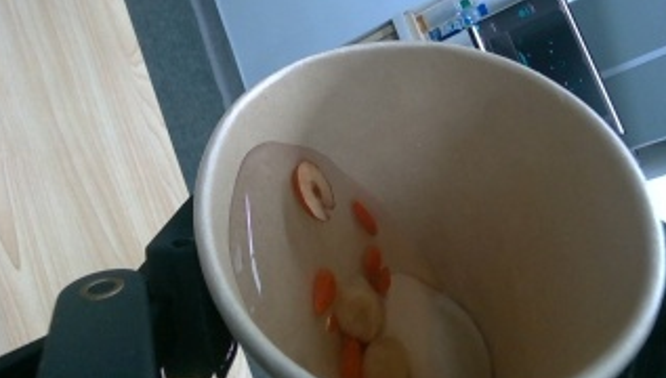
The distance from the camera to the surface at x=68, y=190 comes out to forty centimetres.
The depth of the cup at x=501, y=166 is ten centimetres.
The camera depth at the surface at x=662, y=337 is seven centimetres.
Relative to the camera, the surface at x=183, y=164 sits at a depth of one hundred thirty-eight centimetres.
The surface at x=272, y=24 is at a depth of one hundred sixty-two centimetres.
